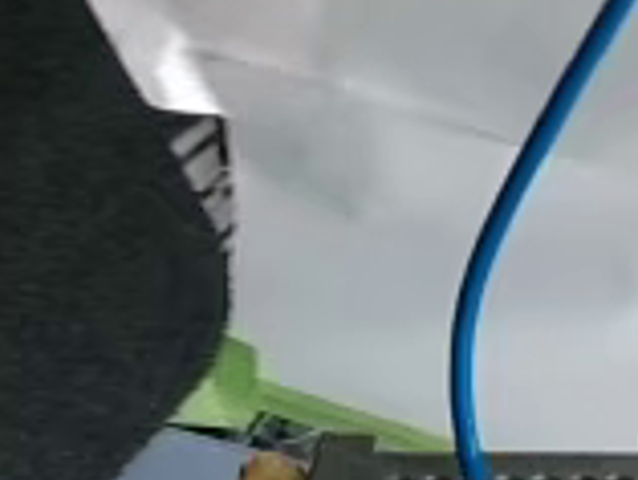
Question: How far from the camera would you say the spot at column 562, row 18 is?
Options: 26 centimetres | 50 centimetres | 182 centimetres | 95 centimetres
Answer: 50 centimetres

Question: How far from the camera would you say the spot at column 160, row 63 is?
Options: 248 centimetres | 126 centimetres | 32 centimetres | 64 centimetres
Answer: 64 centimetres

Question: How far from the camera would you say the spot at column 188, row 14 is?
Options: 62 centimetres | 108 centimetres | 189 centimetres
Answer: 62 centimetres

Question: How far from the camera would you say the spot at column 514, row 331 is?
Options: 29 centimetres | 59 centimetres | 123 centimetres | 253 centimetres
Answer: 59 centimetres

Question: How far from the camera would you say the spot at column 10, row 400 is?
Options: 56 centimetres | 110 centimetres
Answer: 56 centimetres

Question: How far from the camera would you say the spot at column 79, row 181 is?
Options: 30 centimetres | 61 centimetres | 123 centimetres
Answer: 61 centimetres

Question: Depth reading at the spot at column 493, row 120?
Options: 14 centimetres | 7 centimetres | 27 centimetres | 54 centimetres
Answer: 54 centimetres

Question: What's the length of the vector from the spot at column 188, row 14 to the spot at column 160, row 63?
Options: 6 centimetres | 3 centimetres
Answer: 3 centimetres

